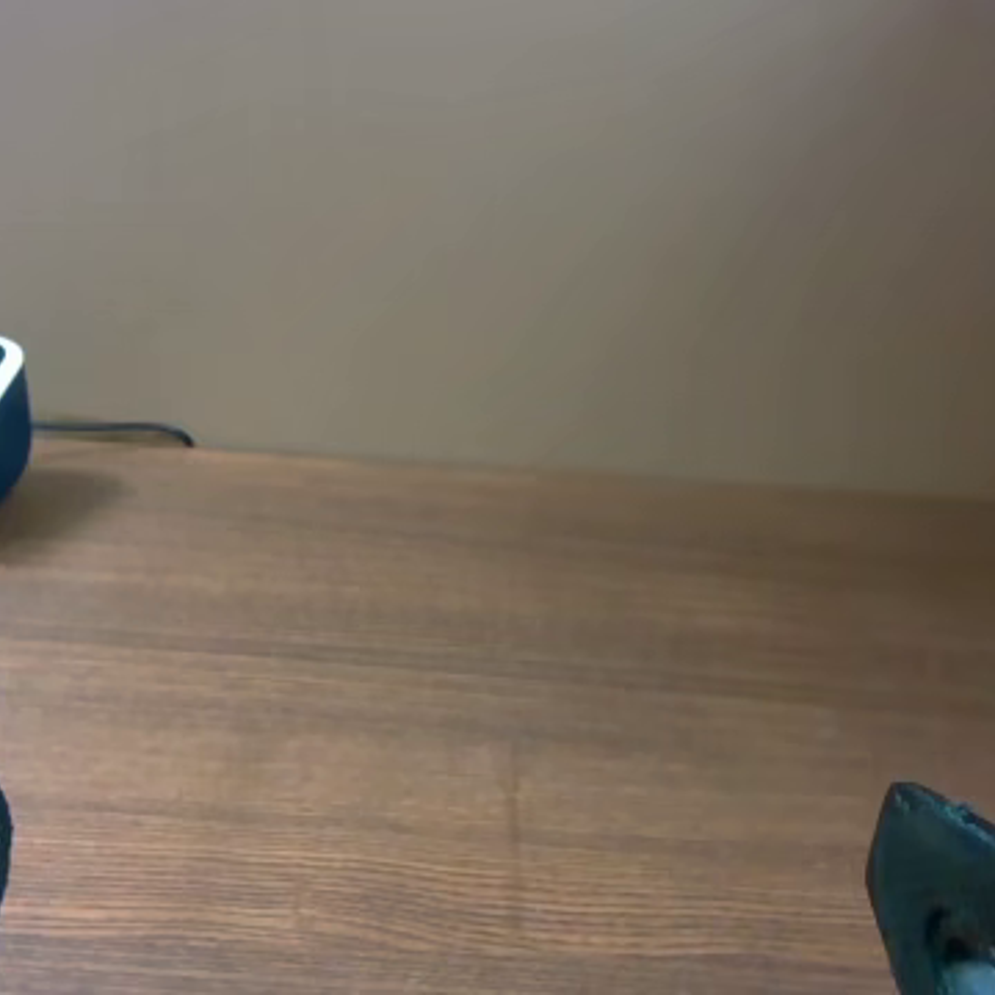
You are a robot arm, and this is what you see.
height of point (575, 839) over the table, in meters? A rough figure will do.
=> 0.00 m.
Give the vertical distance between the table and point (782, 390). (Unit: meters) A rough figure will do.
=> 0.08 m.
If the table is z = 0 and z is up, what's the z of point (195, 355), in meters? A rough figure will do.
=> 0.07 m.
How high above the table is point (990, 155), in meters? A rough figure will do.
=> 0.24 m.
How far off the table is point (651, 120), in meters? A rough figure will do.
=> 0.24 m.
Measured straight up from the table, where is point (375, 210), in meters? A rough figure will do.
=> 0.17 m.
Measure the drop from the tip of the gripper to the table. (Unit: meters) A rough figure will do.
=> 0.19 m.
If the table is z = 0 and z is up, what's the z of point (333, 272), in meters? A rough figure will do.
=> 0.13 m.
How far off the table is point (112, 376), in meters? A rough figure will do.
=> 0.05 m.
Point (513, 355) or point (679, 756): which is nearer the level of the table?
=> Point (679, 756).
